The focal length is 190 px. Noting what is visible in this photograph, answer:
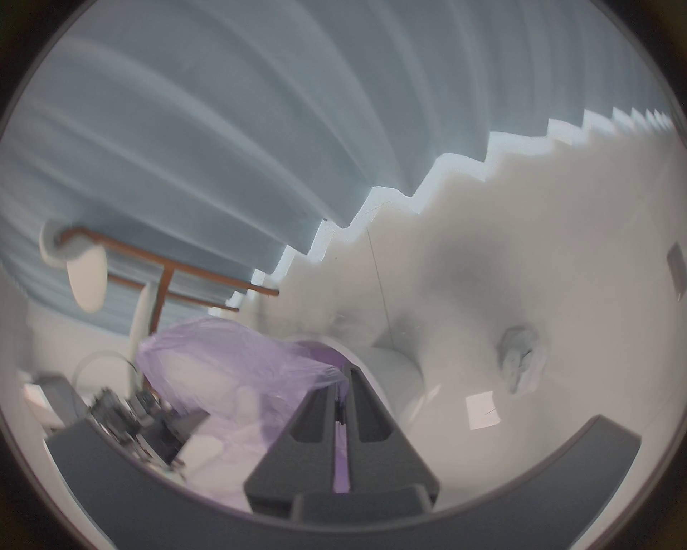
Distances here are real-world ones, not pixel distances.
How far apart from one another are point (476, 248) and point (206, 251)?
0.84 metres

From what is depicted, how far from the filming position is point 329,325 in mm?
504

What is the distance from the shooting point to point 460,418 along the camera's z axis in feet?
0.84

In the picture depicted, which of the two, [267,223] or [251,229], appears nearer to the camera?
[267,223]

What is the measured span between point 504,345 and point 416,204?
0.39 meters

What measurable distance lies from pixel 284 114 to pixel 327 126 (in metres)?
0.10

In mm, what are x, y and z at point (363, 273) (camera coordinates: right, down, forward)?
(55, -9, 490)

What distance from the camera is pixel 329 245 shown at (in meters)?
0.60

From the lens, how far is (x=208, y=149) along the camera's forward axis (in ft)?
0.99

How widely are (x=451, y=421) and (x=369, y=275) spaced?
0.38m

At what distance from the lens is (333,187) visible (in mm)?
431

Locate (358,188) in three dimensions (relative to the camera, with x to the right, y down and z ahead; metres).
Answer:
(0.045, -0.241, 0.477)

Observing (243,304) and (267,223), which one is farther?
(243,304)

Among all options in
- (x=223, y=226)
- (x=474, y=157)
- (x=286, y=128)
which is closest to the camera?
(x=286, y=128)

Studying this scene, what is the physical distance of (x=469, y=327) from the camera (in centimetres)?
30.6

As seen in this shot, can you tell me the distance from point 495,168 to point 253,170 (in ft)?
2.01

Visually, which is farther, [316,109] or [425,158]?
[425,158]

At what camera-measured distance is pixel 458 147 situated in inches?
13.90

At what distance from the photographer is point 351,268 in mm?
515

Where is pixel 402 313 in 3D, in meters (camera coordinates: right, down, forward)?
(0.133, 0.082, 0.396)

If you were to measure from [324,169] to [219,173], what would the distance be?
24.5 cm

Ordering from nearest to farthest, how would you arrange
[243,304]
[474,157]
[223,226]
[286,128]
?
[286,128] → [474,157] → [223,226] → [243,304]

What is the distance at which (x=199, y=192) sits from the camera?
323 millimetres
